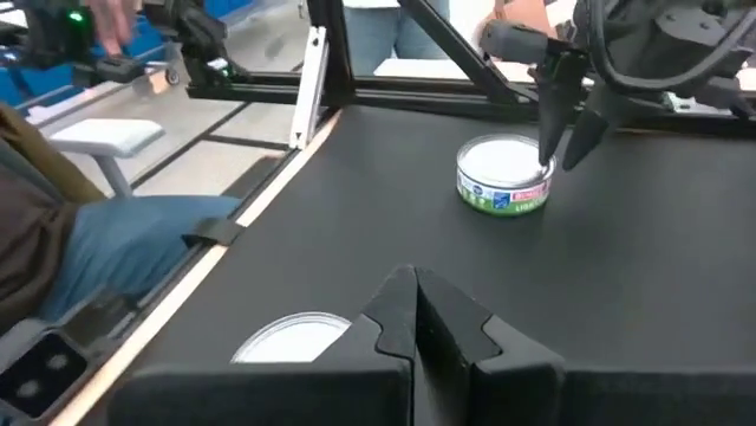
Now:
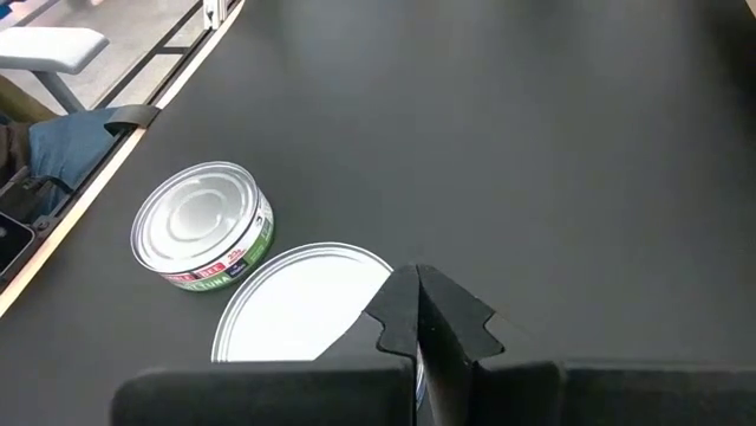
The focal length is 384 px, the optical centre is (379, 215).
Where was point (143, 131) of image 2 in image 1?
[224, 249]
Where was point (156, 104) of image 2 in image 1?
[237, 220]
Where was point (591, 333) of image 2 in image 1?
out of view
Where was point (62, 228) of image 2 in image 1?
[125, 353]
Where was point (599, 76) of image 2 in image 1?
[729, 256]
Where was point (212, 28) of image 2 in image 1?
[297, 148]
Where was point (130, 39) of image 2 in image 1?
[180, 125]
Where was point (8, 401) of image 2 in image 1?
out of view
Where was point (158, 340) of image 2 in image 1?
out of view
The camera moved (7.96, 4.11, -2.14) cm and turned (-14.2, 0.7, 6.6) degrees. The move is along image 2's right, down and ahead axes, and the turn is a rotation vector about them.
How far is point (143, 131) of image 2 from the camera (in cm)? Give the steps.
In image 1: (224, 249)
Lens distortion: small
With the camera's turn undone = (224, 249) rotated by (14.2, -0.7, -6.6) degrees = (217, 172)
Parallax in x = 217 − 143 = 74 px
Pixels from centre = 217 − 379 = -162 px
Depth = (focal length × move right − pixels from centre × move ahead) ÷ parallax = (384 × 7.96 − (-162) × (-2.14)) ÷ 74 = (3056.64 − 346.68) ÷ 74 = 2709.96 ÷ 74 = 36.6 cm
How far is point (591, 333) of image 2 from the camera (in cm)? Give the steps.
In image 1: out of view, so can't triangulate
Depth by eye ≈ 19.7 cm
